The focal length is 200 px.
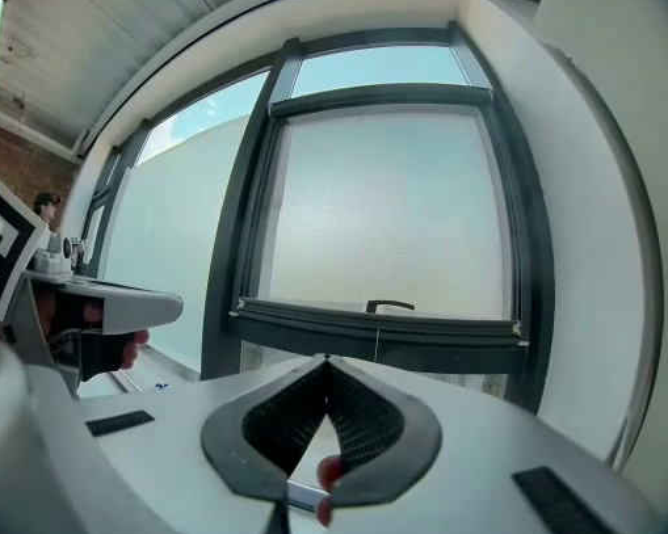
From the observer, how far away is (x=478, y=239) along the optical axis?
0.509m

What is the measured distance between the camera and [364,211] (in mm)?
607

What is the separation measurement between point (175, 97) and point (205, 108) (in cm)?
61.8

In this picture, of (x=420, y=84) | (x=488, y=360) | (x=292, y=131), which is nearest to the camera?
(x=488, y=360)

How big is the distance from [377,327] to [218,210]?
738mm

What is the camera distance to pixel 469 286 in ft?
1.637

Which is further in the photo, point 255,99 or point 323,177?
point 255,99

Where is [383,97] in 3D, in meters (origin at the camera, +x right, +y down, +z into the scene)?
(0.179, -0.586, 0.550)

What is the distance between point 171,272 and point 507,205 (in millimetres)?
1320

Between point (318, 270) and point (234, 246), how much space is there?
28.0 cm

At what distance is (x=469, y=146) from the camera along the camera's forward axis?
547 mm

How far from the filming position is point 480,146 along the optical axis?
53.5 centimetres

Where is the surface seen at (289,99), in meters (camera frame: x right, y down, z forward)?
(-0.175, -0.677, 0.638)

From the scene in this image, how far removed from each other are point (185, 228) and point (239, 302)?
52.8cm

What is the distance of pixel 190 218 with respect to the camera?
0.775m

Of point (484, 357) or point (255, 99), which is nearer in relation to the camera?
point (484, 357)

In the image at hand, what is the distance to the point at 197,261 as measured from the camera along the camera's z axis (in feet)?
2.378

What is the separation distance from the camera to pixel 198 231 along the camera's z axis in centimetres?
74.5

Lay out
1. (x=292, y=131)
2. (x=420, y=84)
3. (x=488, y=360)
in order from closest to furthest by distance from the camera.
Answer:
(x=488, y=360), (x=420, y=84), (x=292, y=131)

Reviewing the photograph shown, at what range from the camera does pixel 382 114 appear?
0.639m

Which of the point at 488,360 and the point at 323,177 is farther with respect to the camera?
the point at 323,177

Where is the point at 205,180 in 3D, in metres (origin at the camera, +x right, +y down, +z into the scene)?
(-0.607, -0.407, 0.785)

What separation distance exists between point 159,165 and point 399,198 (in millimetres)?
1532
